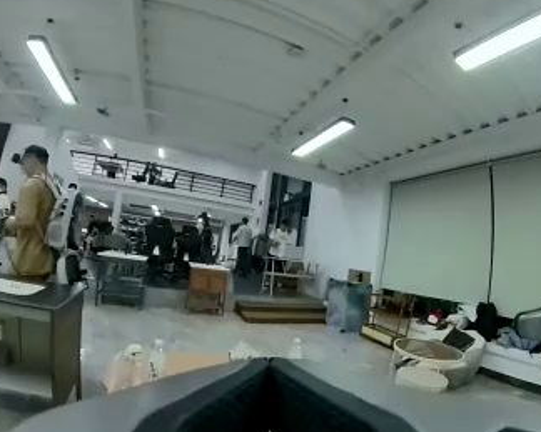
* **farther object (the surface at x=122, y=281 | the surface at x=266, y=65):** surface at x=122, y=281
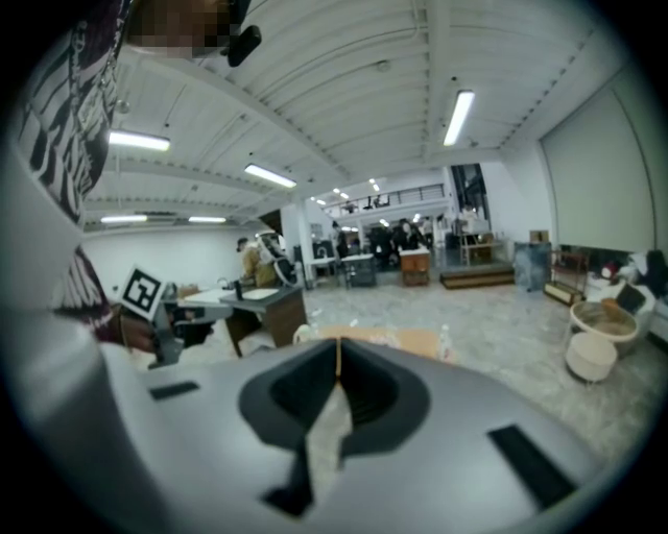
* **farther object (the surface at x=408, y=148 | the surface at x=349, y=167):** surface at x=349, y=167
